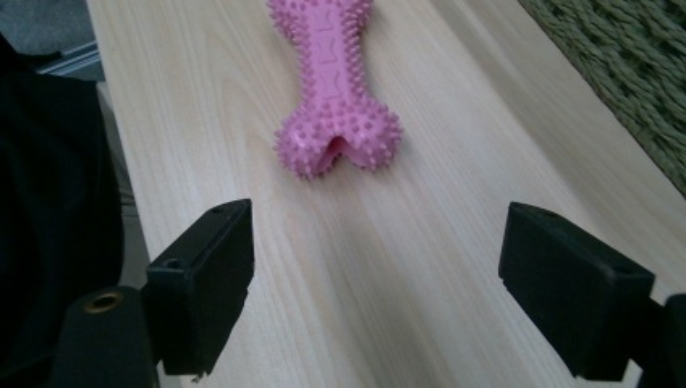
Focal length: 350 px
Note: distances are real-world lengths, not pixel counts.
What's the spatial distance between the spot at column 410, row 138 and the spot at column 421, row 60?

Close to 49 millimeters.

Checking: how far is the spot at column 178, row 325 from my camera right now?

66 millimeters or so.

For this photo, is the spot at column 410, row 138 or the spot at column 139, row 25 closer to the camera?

The spot at column 410, row 138 is nearer the lens.

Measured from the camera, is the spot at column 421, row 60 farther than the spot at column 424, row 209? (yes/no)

Yes

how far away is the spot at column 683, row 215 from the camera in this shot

The spot at column 683, row 215 sits about 155 millimeters away.

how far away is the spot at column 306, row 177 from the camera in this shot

Approximately 180 millimeters.

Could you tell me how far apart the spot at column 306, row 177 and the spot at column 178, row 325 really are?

Somewhere around 119 millimeters.

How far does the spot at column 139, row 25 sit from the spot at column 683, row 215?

They're about 316 millimeters apart.

